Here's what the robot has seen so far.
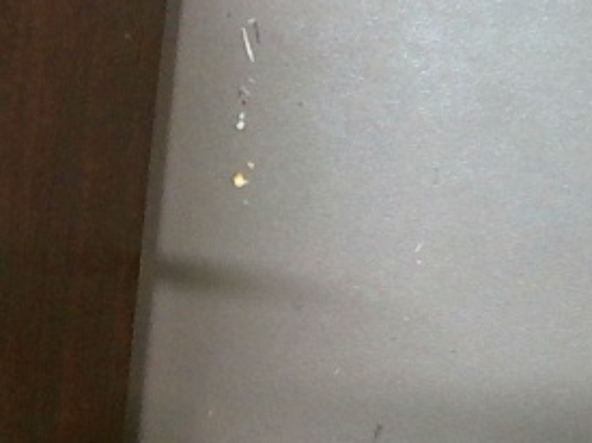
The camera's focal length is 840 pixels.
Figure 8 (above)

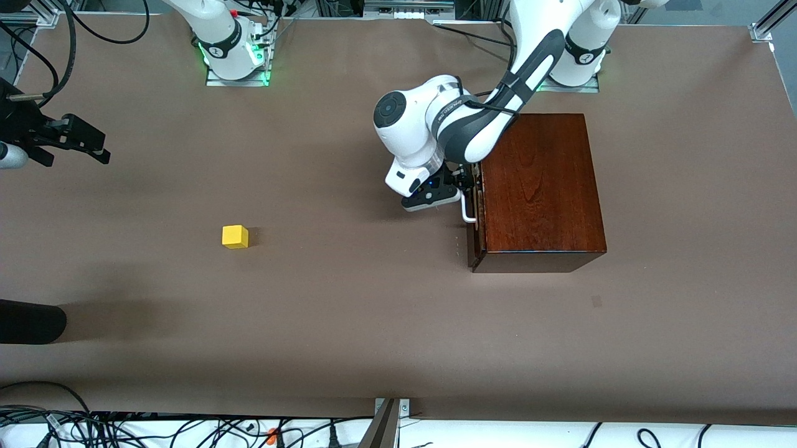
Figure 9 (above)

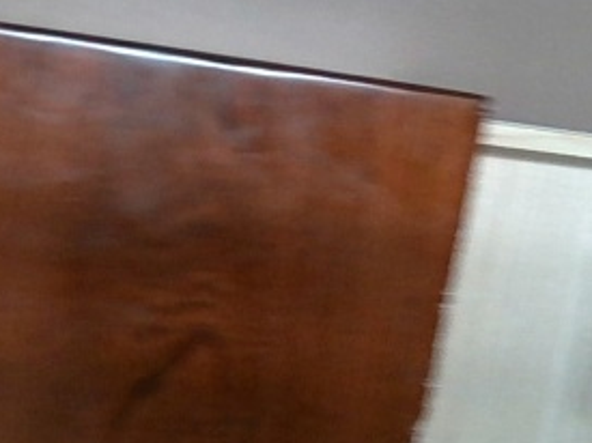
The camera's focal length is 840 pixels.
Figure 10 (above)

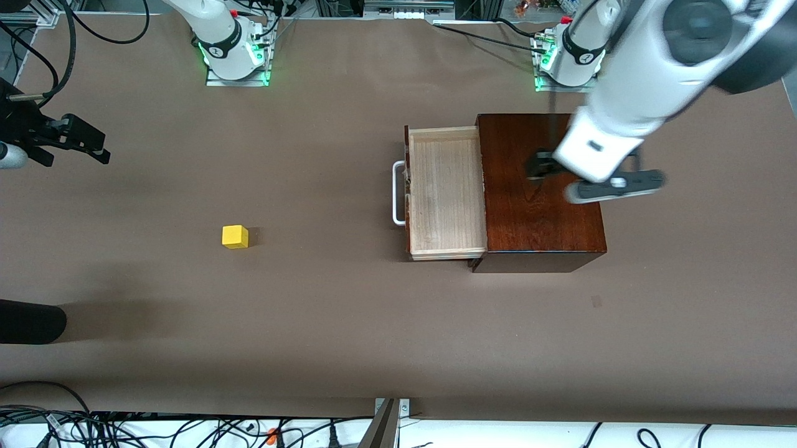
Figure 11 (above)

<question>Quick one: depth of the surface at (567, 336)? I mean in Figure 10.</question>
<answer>Approx. 47.5 centimeters</answer>
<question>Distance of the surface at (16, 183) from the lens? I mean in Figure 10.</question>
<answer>Approx. 33.0 centimeters</answer>
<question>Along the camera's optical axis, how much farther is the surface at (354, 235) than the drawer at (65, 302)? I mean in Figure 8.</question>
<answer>Approx. 4.3 centimeters</answer>
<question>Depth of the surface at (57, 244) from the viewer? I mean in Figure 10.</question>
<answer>Approx. 33.7 centimeters</answer>
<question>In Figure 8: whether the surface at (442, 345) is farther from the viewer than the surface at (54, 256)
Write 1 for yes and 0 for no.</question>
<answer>1</answer>
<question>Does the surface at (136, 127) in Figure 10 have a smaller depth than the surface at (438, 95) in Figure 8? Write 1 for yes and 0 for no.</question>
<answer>0</answer>
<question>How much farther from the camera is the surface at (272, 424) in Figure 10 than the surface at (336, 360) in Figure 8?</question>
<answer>9.5 centimeters</answer>
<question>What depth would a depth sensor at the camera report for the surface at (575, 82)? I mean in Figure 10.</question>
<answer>Approx. 56.3 centimeters</answer>
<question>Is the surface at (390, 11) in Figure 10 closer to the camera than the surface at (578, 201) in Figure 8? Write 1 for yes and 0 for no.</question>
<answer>0</answer>
